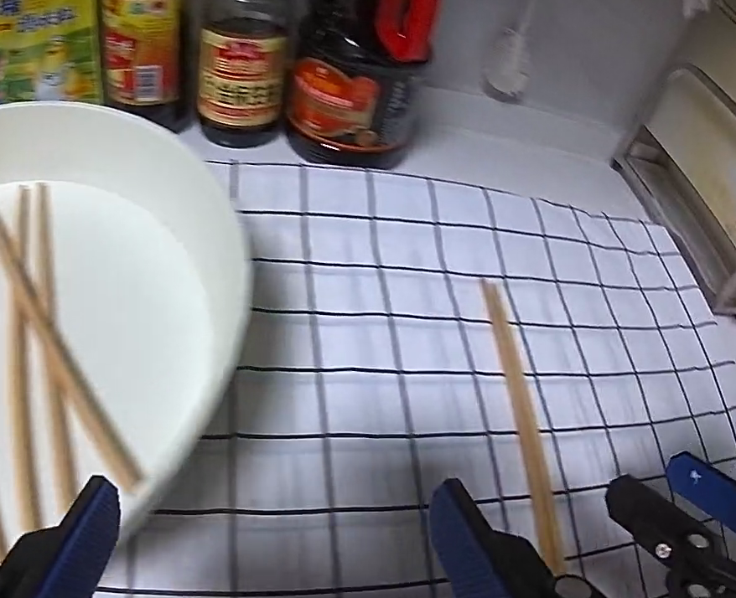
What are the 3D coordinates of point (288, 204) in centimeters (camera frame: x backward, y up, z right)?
(-34.0, 6.4, -5.2)

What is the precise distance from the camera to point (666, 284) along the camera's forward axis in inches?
16.09

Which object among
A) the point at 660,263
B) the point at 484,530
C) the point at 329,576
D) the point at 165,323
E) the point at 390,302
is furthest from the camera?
the point at 660,263

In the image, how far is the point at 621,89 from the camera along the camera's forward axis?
0.485m

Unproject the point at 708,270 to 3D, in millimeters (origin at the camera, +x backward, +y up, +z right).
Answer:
(-436, 37, 347)

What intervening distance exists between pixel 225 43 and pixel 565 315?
0.307 meters

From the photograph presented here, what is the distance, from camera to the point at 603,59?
45.5 cm

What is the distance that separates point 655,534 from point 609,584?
0.134m

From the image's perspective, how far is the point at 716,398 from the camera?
1.128ft

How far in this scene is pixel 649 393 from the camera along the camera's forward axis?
0.335 metres

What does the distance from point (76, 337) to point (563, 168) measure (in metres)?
0.479

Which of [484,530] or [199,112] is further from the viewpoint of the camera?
[199,112]

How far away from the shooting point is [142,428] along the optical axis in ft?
0.678

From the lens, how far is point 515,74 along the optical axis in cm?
44.4

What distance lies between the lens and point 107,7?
286mm

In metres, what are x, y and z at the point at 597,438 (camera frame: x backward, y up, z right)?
(-0.300, -0.084, 0.151)

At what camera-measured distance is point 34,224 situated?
25.9 centimetres

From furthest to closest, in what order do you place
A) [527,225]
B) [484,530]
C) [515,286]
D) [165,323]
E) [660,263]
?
[660,263], [527,225], [515,286], [165,323], [484,530]

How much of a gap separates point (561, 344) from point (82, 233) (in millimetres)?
317

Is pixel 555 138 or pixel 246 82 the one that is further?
pixel 555 138

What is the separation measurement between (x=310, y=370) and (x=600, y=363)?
0.688 feet

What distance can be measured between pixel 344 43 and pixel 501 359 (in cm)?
23.3
